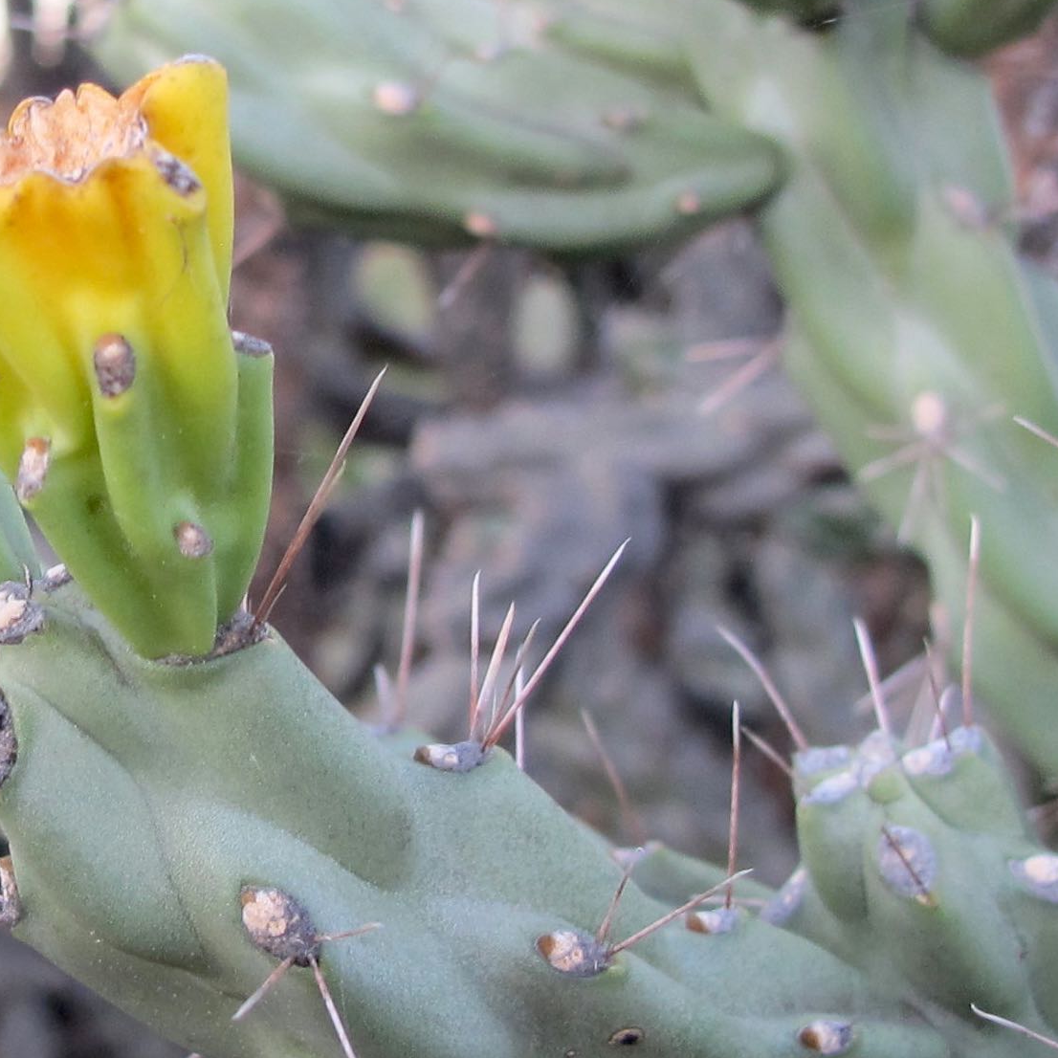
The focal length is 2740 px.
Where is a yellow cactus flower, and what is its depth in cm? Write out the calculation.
Position in the image: (103, 335)
Edges: (41, 100), (189, 650)
Size in pixels = √((189 − 41)² + (650 − 100)²) = 570 px
Real size ≈ 3.4 cm
Depth = focal length × real size ÷ size in pixels = 2740 × 3.4 ÷ 570 = 16.3 cm
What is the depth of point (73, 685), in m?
0.183
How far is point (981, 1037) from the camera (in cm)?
21.7
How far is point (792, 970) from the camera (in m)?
0.211
